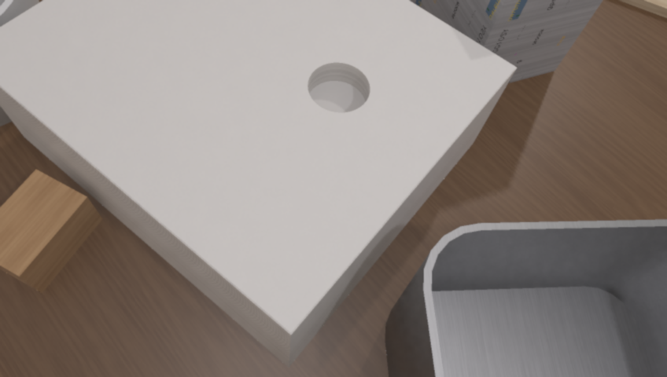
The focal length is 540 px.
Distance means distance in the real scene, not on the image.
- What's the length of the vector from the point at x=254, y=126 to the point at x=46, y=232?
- Around 11.3 centimeters
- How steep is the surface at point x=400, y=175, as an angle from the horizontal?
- Around 0 degrees
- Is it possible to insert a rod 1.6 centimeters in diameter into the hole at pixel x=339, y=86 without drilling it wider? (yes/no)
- Yes
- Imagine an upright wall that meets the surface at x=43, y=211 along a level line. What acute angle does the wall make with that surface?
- Around 90 degrees
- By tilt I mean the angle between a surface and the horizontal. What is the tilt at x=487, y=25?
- Around 90 degrees
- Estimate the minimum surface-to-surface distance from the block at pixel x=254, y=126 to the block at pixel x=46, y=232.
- Around 0.5 centimeters
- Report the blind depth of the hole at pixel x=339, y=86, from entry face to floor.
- Around 1.4 centimeters
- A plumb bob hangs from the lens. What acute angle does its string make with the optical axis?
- Around 28 degrees
